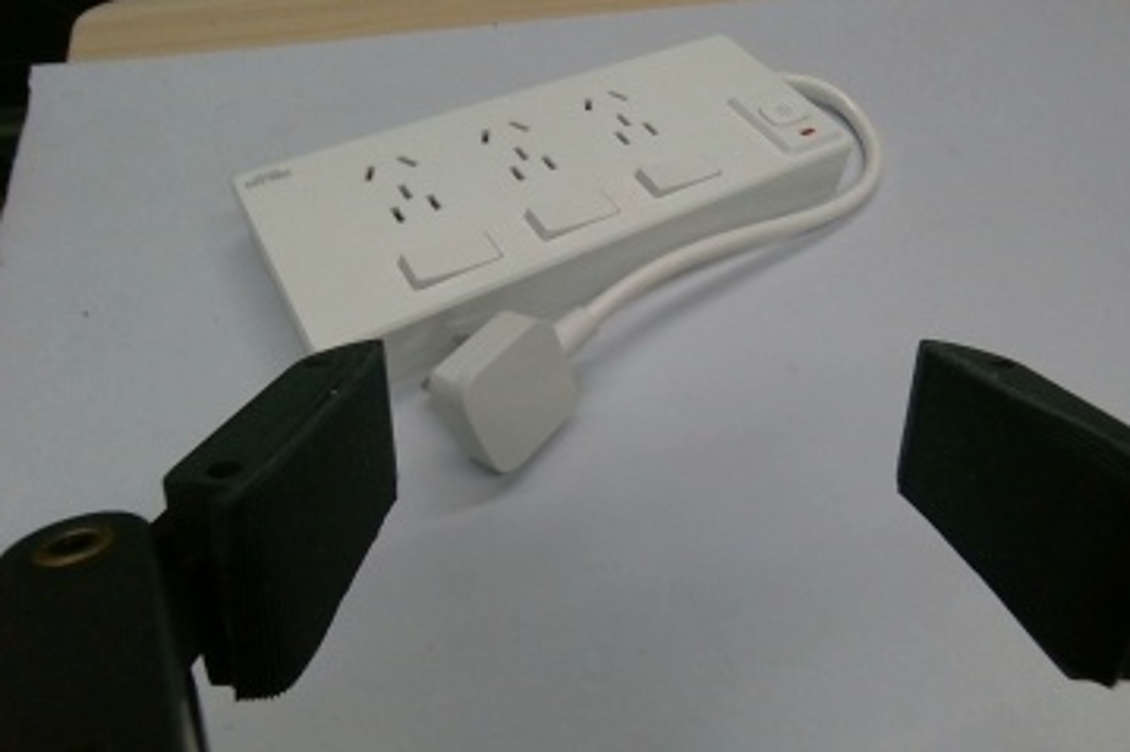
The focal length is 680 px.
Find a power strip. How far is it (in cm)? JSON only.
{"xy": [480, 212], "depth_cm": 22.4}
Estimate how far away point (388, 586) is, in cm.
17.7
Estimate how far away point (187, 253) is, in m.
0.237
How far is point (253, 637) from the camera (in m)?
0.070
